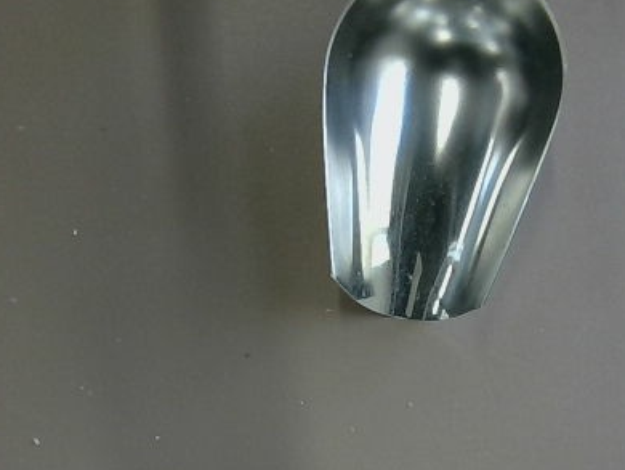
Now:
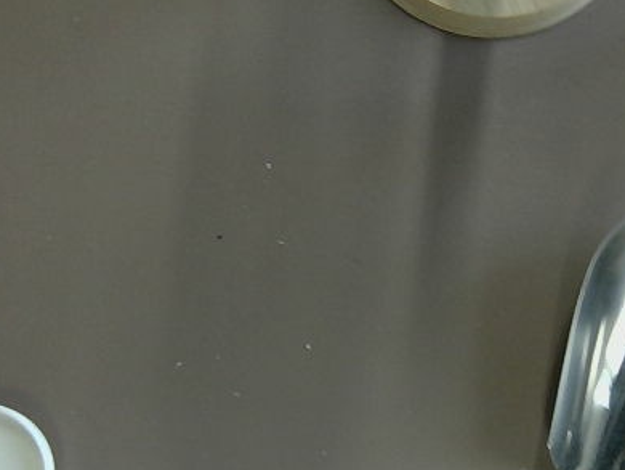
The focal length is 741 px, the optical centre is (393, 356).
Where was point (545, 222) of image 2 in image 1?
[294, 41]
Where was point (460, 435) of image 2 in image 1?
[255, 289]
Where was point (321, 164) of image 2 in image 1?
[42, 33]
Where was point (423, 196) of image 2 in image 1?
[159, 43]
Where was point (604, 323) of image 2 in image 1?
[360, 129]
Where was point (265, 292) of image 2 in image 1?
[17, 185]
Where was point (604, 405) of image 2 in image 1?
[385, 219]
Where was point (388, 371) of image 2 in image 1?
[165, 239]
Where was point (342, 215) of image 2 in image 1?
[77, 84]
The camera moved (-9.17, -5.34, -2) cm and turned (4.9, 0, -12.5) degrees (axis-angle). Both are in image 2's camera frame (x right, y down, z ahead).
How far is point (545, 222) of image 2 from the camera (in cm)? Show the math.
Same point in image 1: (294, 41)
Lens distortion: small
Without the rotation = (294, 41) rotated by (-4.9, 0, 12.5) degrees = (359, 100)
Shift in x = 359 - 545 = -186 px
Pixels from centre = 359 - 393 = -34 px
Depth = (focal length * move right - pixels from centre * move ahead) / shift = (741 * (-9.17) - (-34) * (-2)) / (-186) = (-6794.97 - 68) / (-186) = -6862.97 / (-186) = 36.9 cm
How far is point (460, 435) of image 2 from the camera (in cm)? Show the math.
Same point in image 1: (255, 289)
Lens distortion: small
Without the rotation = (255, 289) rotated by (-4.9, 0, 12.5) degrees = (267, 324)
Shift in x = 267 - 460 = -193 px
Pixels from centre = 267 - 393 = -126 px
Depth = (focal length * move right - pixels from centre * move ahead) / shift = (741 * (-9.17) - (-126) * (-2)) / (-193) = (-6794.97 - 252) / (-193) = -7046.97 / (-193) = 36.5 cm
